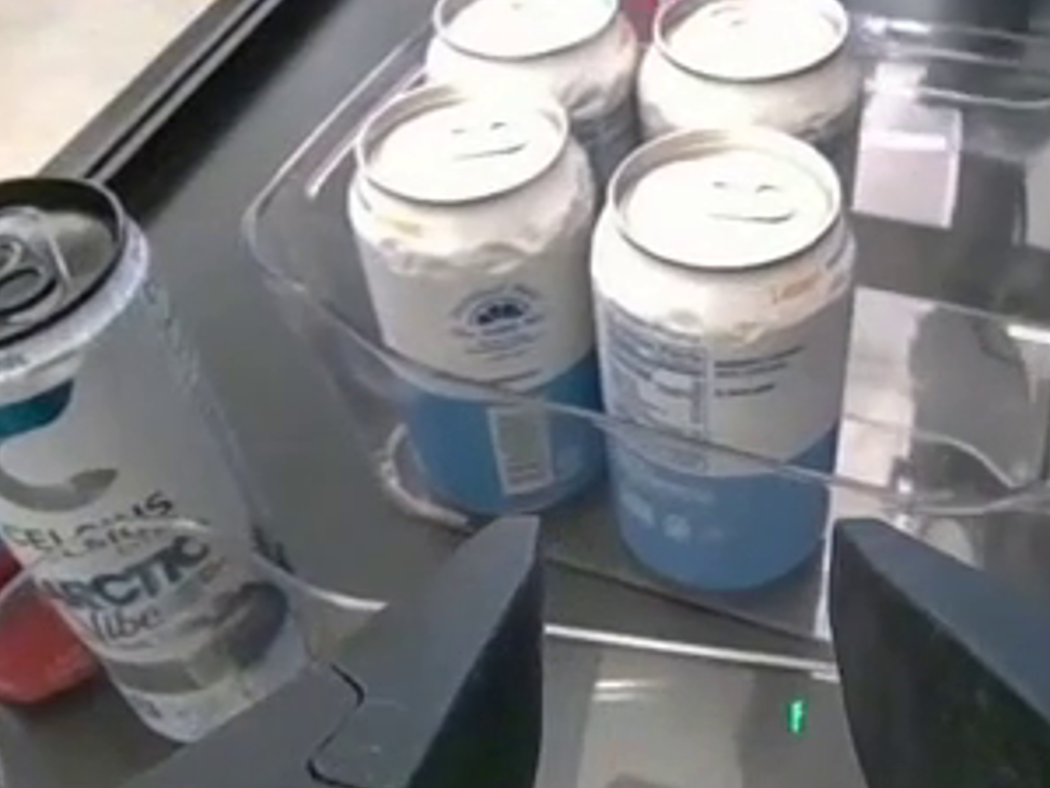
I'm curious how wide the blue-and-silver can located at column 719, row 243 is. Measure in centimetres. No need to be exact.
Around 6 cm, I'd say.

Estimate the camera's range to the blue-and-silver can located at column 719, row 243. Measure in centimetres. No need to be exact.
26 cm from the camera.

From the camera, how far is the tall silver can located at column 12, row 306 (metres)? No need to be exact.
I'd estimate 0.22 m.

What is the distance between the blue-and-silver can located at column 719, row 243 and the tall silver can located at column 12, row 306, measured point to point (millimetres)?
Approximately 149 mm.

